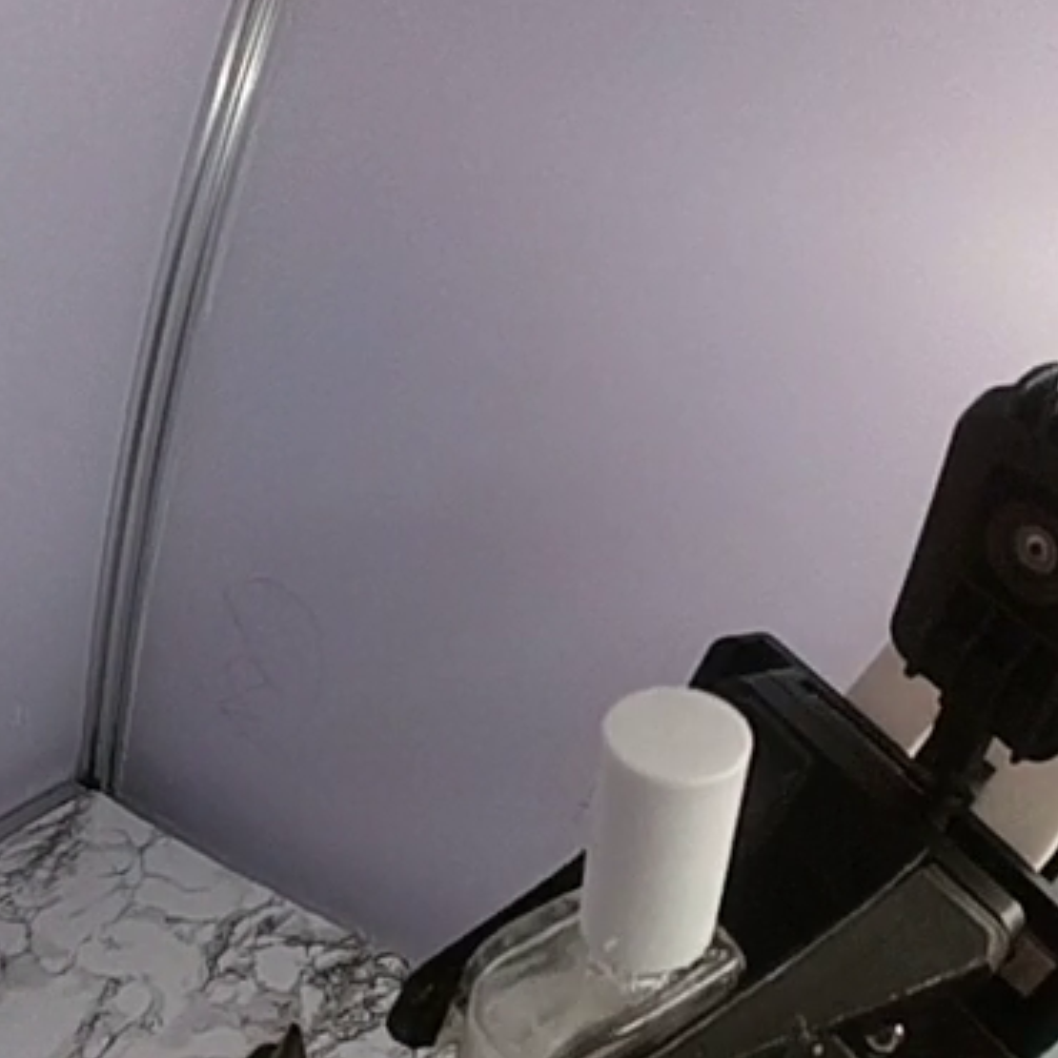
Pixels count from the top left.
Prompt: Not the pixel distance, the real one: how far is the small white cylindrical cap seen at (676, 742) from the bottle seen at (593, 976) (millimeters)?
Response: 34 mm

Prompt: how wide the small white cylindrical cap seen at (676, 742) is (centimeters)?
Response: 1.5 cm

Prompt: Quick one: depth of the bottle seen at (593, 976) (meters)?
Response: 0.108 m

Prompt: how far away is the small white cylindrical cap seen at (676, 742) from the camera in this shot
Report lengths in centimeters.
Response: 9.6 cm

